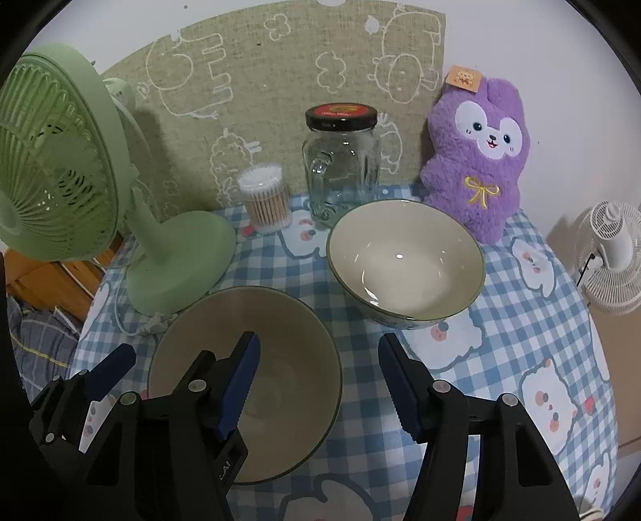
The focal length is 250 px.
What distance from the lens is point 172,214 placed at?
0.345 metres

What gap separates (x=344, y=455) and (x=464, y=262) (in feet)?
0.589

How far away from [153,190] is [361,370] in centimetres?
37.8

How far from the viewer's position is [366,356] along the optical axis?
7.77 inches

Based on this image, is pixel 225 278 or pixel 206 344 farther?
pixel 225 278

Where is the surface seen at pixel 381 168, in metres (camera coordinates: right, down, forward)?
(0.090, -0.152, 0.322)

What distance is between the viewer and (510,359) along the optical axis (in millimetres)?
171

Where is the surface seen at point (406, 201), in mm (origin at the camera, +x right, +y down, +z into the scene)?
(81, -69, 214)

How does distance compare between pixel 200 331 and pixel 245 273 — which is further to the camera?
pixel 245 273

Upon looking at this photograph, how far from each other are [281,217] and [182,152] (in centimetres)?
17.5

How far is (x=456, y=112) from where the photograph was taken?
0.201m

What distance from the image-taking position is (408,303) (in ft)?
0.660

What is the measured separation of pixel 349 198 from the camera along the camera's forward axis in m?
0.253

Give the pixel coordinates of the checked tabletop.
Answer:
(533,321)

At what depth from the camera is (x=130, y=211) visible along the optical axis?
0.196 meters

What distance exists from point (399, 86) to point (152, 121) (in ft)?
1.057

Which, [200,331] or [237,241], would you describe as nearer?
[200,331]

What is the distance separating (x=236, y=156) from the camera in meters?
0.292

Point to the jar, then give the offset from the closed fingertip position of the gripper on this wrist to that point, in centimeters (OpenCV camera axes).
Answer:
[341,168], offset (2.0, -13.9, 9.5)
